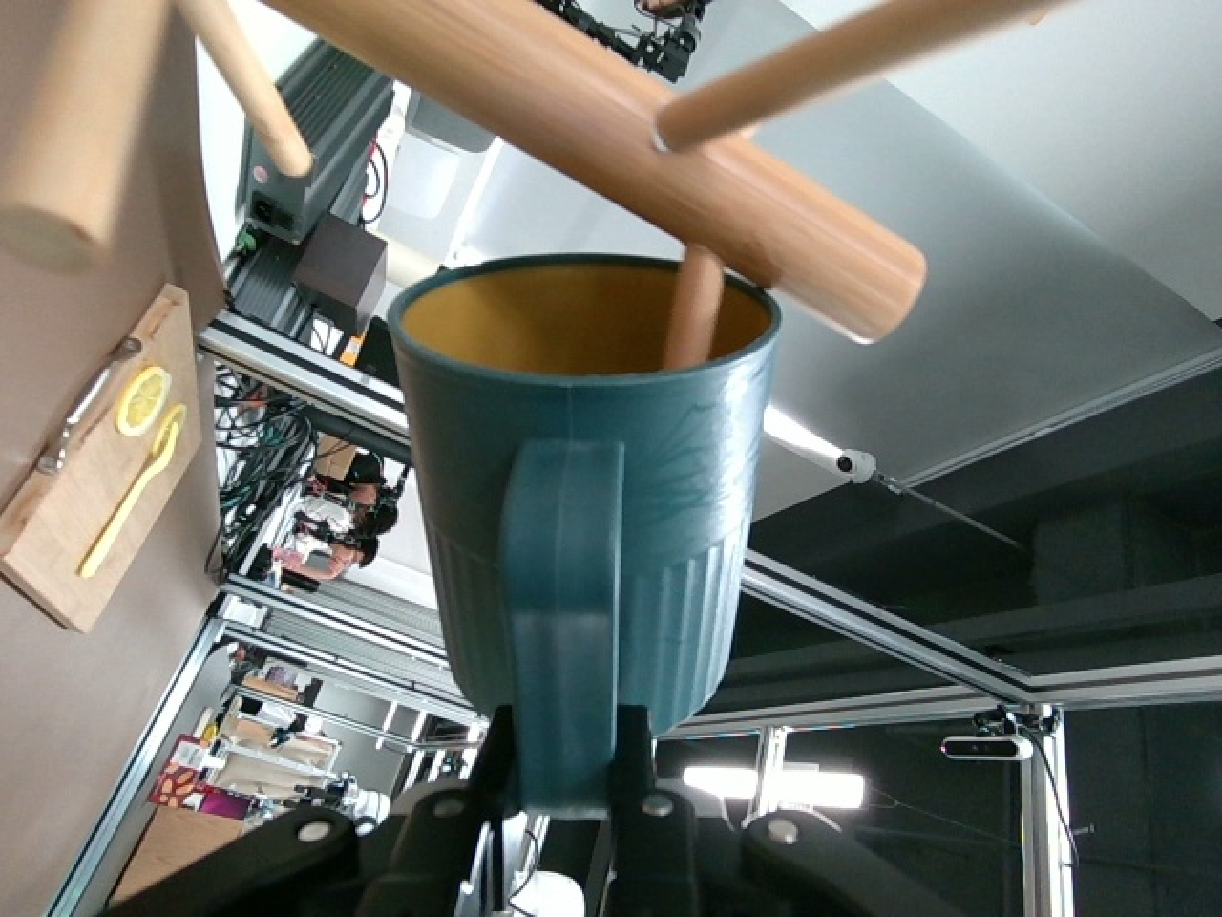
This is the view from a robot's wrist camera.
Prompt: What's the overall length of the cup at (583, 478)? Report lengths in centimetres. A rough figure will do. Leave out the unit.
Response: 12

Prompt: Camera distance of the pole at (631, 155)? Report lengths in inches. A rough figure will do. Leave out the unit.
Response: 6

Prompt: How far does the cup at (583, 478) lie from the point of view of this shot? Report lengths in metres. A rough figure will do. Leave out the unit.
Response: 0.11

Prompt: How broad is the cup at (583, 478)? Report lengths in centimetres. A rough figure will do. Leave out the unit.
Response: 6

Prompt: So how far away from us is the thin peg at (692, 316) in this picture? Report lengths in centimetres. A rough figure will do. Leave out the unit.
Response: 16

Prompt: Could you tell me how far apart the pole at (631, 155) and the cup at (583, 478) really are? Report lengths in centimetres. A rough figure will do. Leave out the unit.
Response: 7

